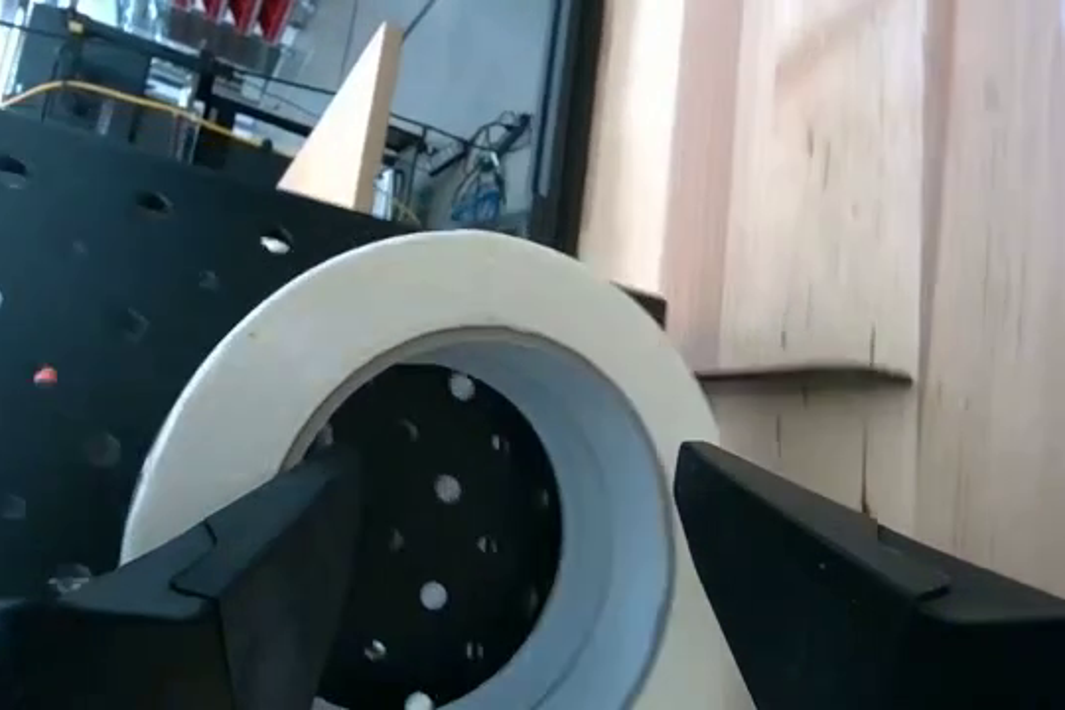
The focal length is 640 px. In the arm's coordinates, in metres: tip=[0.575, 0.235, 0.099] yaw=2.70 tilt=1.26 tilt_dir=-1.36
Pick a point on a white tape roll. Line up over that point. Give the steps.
White tape roll: at (470, 302)
Spot straight below the gripper: (664, 497)
Gap right in the picture: about 0.008 m, ignoring height (the point only appears left of the landing spot because of the viewpoint)
Gap up in the picture: about 0.026 m
Picture right, in the arm's axes = (cos(yaw), sin(yaw)) = (cos(2.70), sin(2.70)) = (-0.904, 0.427)
Picture up, in the arm's axes = (-sin(yaw), cos(yaw)) = (-0.427, -0.904)
Move = gap right * picture right + gap up * picture up = 0.008 * (-0.904, 0.427) + 0.026 * (-0.427, -0.904) = (-0.018, -0.020) m
New position = tip + move = (0.575, 0.235) + (-0.018, -0.020) = (0.557, 0.215) m
Length of the move = sqrt((-0.018)^2 + (-0.020)^2) = 0.027 m
Lined up before moving (within 0.02 m)? 0.027 >= 0.02, so no
